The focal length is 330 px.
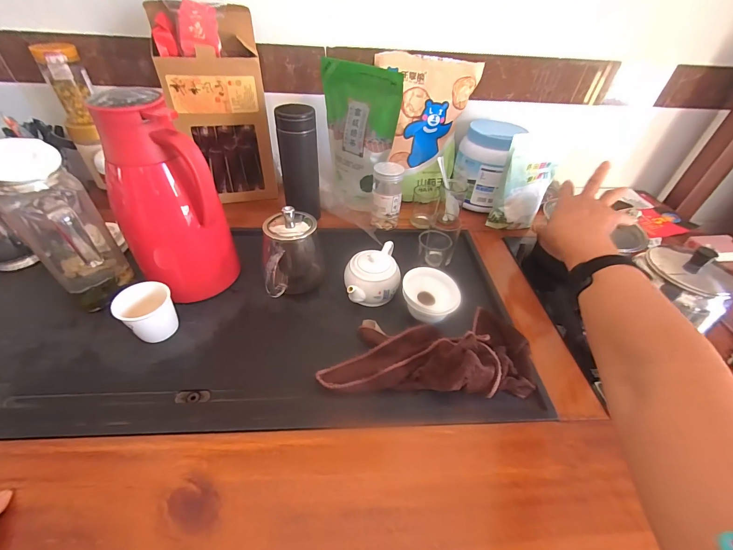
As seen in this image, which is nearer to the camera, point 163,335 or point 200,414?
point 200,414

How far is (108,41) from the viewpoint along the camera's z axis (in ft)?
1.887

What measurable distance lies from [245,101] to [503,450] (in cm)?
64.3

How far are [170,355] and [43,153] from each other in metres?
0.275

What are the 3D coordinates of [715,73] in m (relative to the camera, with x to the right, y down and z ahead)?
(0.619, -0.358, 0.577)

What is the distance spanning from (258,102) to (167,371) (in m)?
0.461

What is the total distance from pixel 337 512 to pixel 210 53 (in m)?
0.644

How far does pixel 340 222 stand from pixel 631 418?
544 millimetres

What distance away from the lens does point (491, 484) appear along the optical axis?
329 mm

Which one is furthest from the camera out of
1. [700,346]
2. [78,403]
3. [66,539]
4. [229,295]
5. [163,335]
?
[229,295]

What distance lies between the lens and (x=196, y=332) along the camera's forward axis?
17.83 inches

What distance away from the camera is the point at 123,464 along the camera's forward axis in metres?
0.323

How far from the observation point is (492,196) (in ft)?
2.062

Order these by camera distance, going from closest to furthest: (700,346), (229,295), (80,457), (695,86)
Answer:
(700,346), (80,457), (229,295), (695,86)

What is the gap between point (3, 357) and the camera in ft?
1.372

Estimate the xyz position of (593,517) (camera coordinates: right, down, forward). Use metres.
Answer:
(0.215, 0.229, 0.308)

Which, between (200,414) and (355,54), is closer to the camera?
(200,414)

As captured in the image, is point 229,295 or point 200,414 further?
point 229,295

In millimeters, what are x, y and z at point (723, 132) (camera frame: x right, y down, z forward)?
(635, -254, 578)

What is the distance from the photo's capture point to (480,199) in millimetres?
639

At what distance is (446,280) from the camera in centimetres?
47.4

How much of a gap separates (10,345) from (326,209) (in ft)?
1.658

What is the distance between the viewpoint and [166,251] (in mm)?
449
